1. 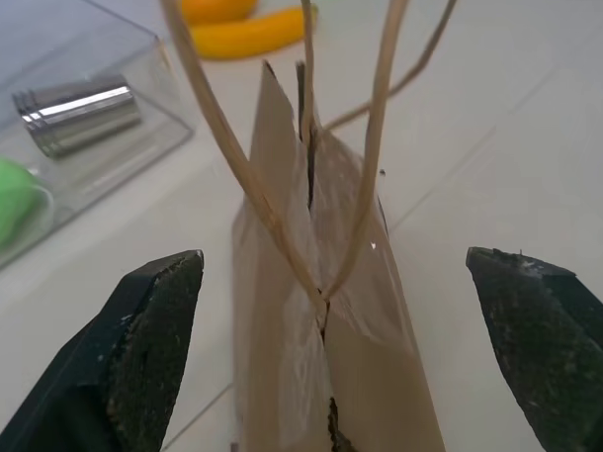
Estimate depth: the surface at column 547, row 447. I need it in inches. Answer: 2.7 inches.
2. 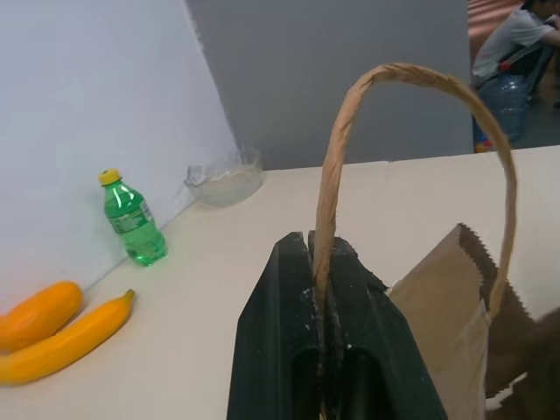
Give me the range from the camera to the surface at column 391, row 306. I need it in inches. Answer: 2.6 inches.
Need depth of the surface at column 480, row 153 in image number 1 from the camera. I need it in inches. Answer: 13.2 inches.
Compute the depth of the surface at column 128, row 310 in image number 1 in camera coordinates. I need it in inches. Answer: 2.7 inches.
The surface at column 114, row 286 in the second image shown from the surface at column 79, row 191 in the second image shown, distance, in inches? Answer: 6.4 inches.
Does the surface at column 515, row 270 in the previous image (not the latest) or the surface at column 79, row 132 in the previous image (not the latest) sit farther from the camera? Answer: The surface at column 79, row 132 in the previous image (not the latest).
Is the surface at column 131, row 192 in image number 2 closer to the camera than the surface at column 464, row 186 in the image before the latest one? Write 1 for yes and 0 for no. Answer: 0
